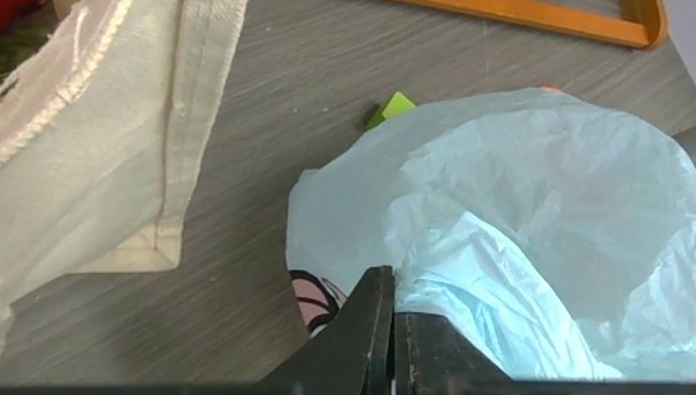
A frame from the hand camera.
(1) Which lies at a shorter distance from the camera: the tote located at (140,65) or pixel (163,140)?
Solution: The tote located at (140,65)
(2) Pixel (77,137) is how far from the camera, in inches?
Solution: ~6.4 in
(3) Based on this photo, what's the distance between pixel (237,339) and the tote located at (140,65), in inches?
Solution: ~9.7 in
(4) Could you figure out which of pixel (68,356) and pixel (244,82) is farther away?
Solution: Pixel (244,82)
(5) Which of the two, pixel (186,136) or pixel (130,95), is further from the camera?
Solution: Pixel (186,136)
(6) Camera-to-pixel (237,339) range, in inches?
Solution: ~14.7 in
